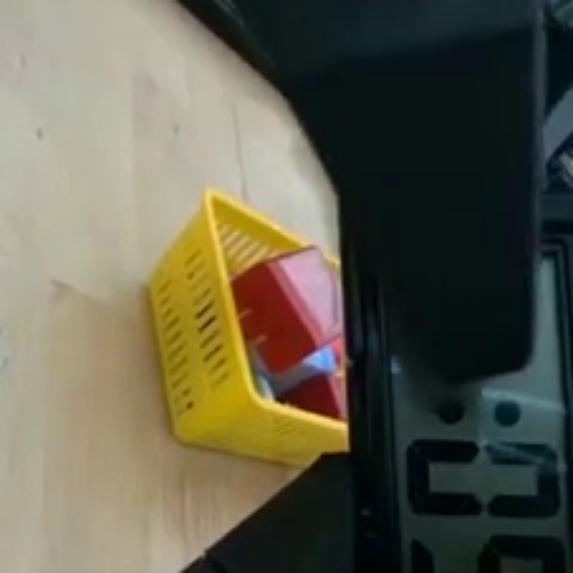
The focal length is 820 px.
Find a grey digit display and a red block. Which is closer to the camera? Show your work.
Grey digit display: pixel (483, 432), depth ≈ 10.2 cm
Red block: pixel (286, 291), depth ≈ 35.1 cm
Comparison: 10.2 < 35.1
Answer: grey digit display
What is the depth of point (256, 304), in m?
0.353
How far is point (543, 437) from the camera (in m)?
0.102
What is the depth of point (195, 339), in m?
0.355
